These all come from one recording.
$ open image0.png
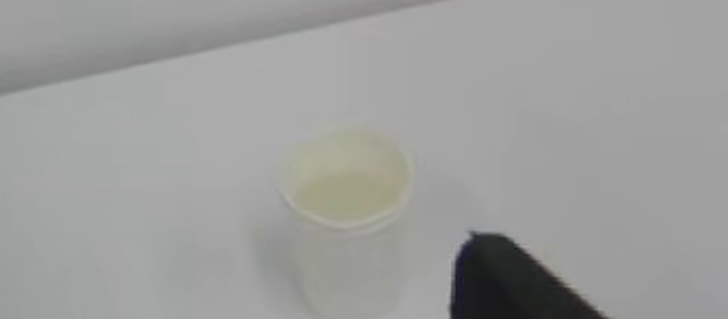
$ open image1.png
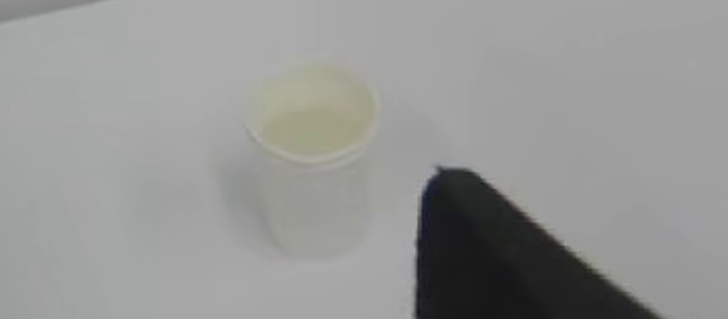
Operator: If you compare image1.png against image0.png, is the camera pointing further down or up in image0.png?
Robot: up
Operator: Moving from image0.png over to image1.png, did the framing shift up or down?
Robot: down
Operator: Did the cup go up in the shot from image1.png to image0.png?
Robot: no
